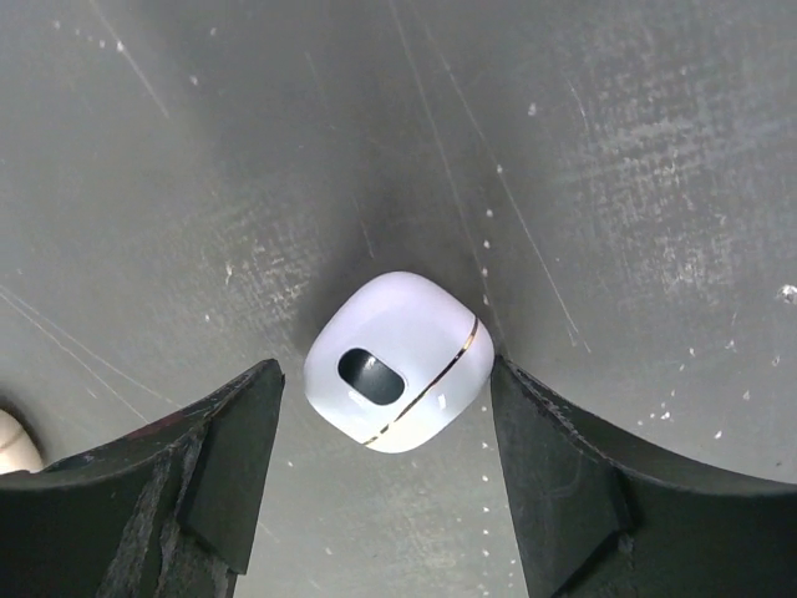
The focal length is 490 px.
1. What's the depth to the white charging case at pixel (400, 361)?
Approximately 13.0 centimeters.
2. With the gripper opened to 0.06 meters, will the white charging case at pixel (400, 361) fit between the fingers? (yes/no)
Yes.
